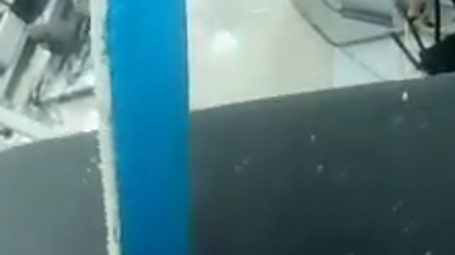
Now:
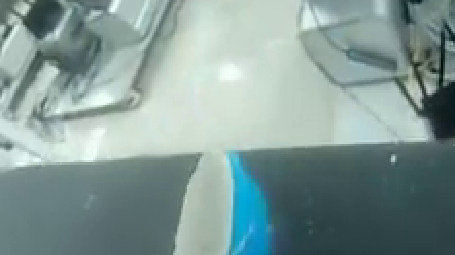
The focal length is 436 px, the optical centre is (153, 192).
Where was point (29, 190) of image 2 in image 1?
[28, 168]
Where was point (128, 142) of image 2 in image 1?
hidden
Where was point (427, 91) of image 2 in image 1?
[424, 45]
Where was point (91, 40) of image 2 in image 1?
[81, 20]
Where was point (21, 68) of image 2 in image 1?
[14, 55]
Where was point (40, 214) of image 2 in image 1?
[40, 191]
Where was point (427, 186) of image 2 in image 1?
[441, 120]
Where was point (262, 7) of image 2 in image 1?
out of view
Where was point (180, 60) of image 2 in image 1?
hidden
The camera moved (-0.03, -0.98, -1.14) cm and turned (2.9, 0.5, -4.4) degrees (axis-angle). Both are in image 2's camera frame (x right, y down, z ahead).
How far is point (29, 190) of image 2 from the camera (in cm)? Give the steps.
In image 1: (28, 168)
Lens distortion: small
With the camera's turn undone = (28, 168) rotated by (-2.9, -0.5, 4.4) degrees = (26, 180)
Parallax in y = 180 − 190 = -10 px
Pixels from centre = 180 − 192 = -12 px
Depth = (focal length × move down − pixels from centre × move ahead) / parallax = (436 × (-0.98) − (-12) × (-1.14)) / (-10) = (-427.28 − 13.68) / (-10) = -440.96 / (-10) = 44.1 cm
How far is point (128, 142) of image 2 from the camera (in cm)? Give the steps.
In image 1: hidden, so can't triangulate
Depth ≈ 175.5 cm
